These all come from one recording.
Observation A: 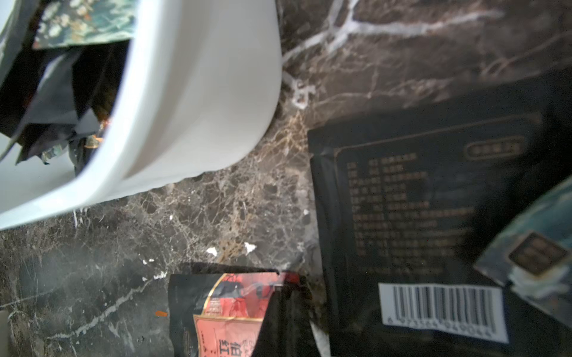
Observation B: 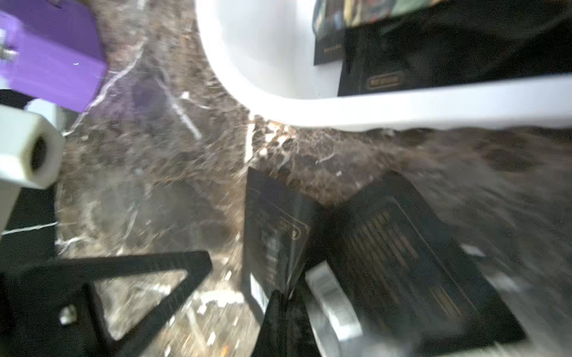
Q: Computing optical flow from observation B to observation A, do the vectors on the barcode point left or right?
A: right
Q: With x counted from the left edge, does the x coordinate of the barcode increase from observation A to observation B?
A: no
